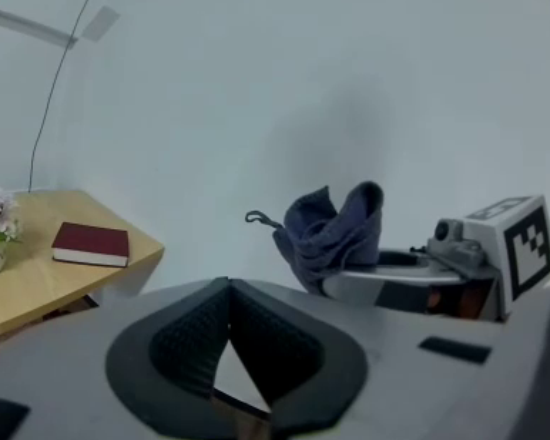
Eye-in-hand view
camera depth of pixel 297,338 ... 7 cm
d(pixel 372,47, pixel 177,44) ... 66 cm
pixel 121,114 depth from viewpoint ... 67 cm
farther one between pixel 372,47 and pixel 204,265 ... Pixel 204,265
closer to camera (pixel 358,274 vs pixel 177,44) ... Pixel 358,274
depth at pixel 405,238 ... 60 cm
